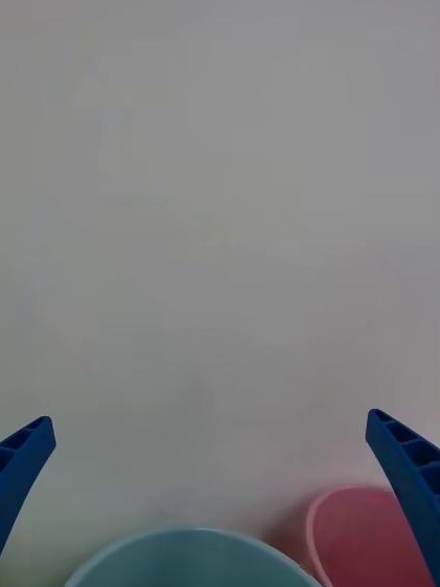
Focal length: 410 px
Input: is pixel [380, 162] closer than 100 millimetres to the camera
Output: no
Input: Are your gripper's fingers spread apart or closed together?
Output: Spread apart
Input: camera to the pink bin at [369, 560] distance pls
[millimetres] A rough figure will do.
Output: 342
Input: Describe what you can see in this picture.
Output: Two round-rimmed containers, one light blue-green and one pink, are partly visible at the bottom of a plain pale surface, with blue gripper fingers at either side.
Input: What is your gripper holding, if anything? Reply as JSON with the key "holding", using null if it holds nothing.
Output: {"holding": null}
